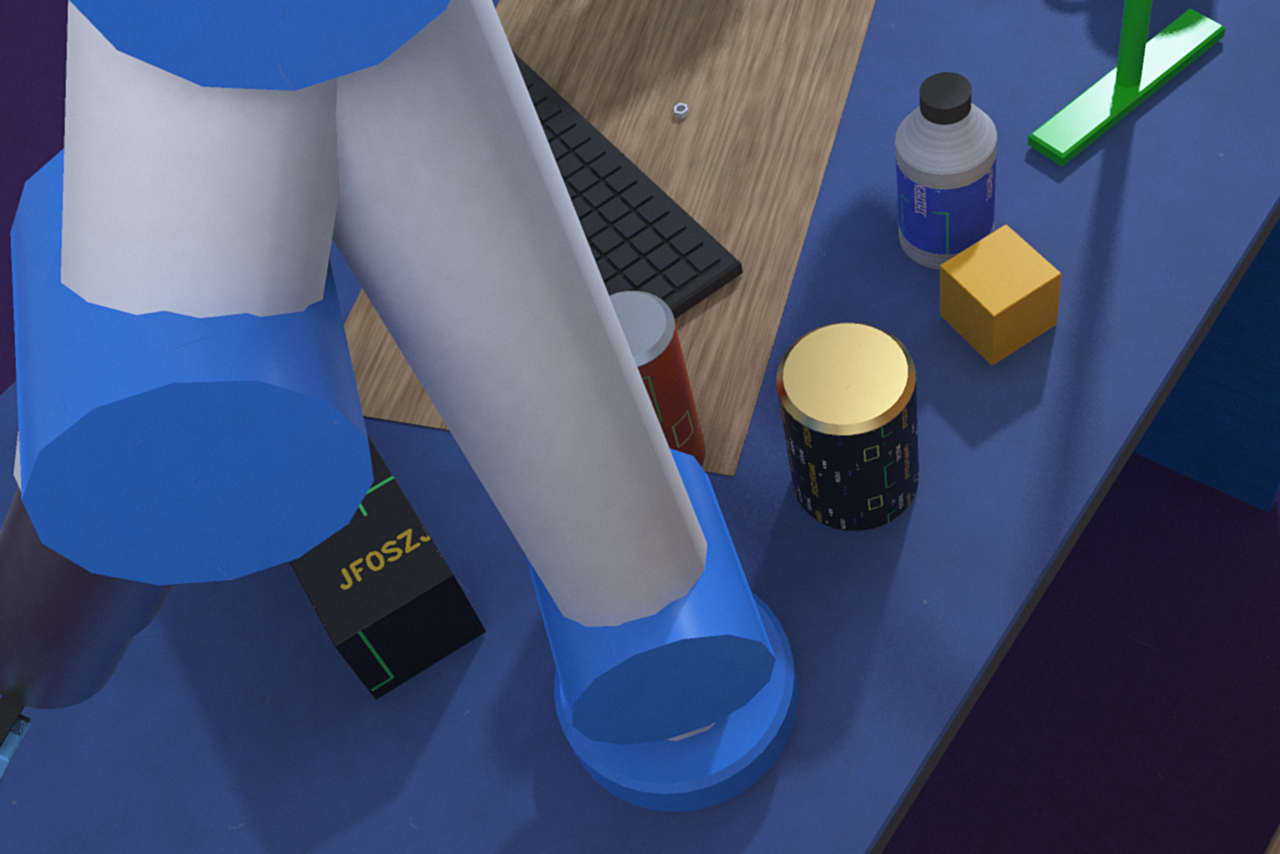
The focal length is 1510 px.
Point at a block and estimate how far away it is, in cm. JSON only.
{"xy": [999, 294], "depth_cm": 89.1}
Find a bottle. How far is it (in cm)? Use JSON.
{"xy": [945, 172], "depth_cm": 89.8}
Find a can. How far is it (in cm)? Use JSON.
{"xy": [850, 424], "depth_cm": 78.7}
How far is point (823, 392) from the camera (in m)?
0.80
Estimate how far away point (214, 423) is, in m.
0.42
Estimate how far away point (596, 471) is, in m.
0.58
